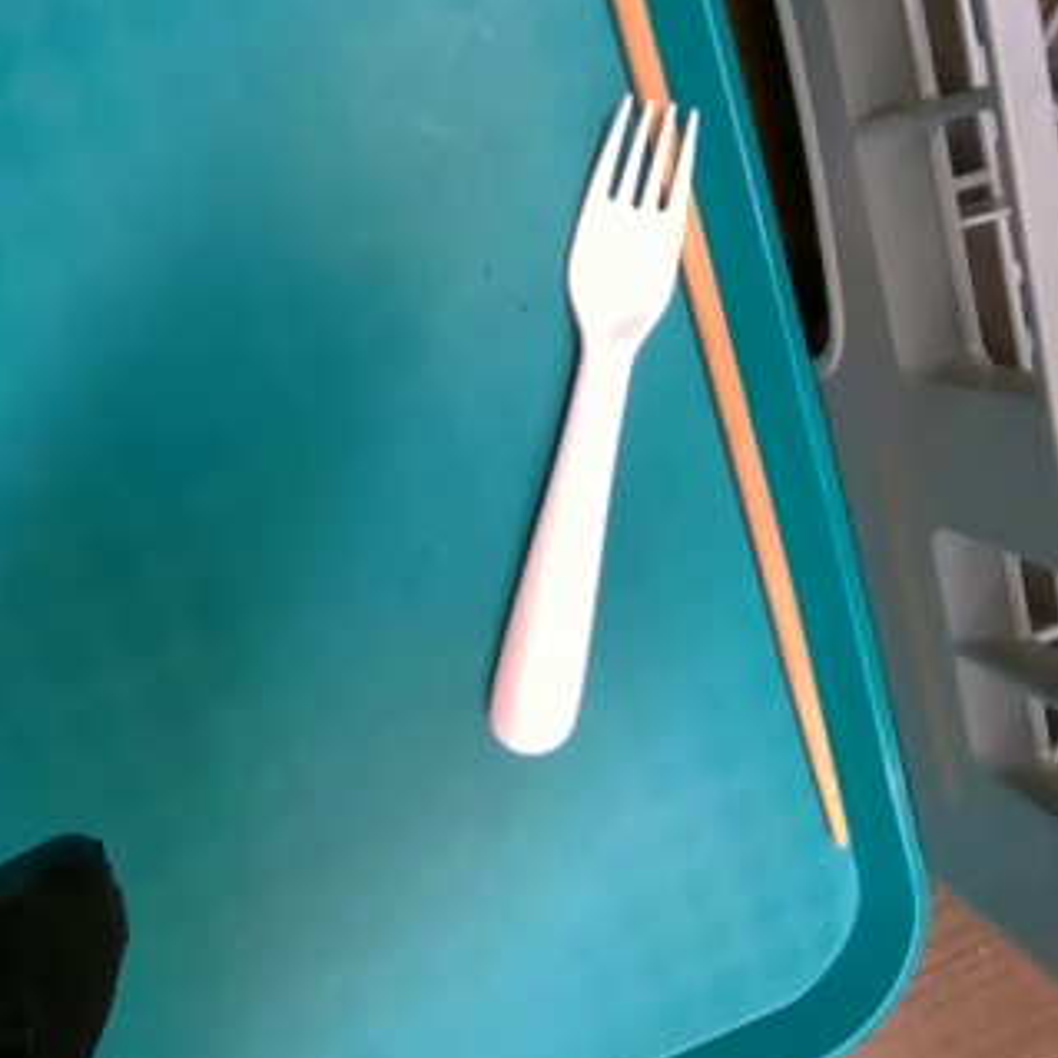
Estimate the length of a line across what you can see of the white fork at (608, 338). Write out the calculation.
Physical size ≈ 16.0 cm
Edge pixels: (526, 750), (655, 106)
Size in the image = √((655 - 526)² + (750 - 106)²) = 657 px
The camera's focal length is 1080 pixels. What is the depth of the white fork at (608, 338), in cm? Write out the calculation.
Distance = focal length · physical size / size in the image = 1080 · 16.0 / 657 = 26.3 cm
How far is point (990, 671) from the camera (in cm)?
24.2
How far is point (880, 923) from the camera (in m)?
0.31
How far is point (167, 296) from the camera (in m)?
0.24
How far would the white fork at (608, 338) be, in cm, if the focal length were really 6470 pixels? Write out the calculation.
Distance = focal length · physical size / size in the image = 6470 · 16.0 / 657 = 157.6 cm
